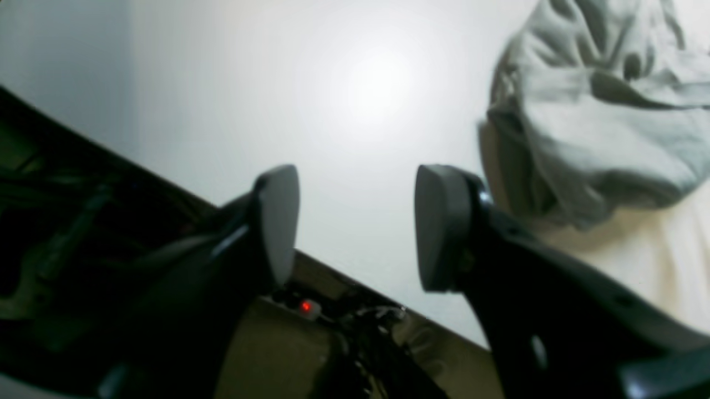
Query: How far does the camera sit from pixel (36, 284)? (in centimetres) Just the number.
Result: 71.9
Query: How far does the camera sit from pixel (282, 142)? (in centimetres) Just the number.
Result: 18.7
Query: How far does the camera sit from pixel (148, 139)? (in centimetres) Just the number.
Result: 17.4
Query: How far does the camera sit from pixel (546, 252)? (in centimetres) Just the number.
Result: 6.6
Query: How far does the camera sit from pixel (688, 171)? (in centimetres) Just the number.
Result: 16.4
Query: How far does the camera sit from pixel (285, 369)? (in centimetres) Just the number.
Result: 81.6
